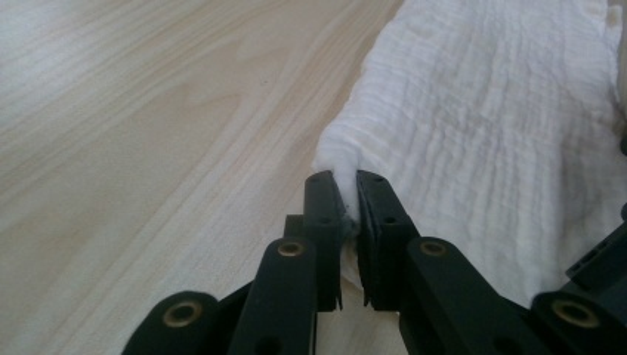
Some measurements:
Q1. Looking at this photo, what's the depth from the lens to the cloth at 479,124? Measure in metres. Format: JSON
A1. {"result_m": 0.157}

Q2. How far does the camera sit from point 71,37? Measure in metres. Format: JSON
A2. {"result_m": 0.146}

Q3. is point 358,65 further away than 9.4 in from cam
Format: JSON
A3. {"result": false}

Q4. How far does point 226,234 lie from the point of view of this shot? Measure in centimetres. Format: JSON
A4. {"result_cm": 11.7}

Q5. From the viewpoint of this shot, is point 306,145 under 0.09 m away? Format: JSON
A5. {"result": false}

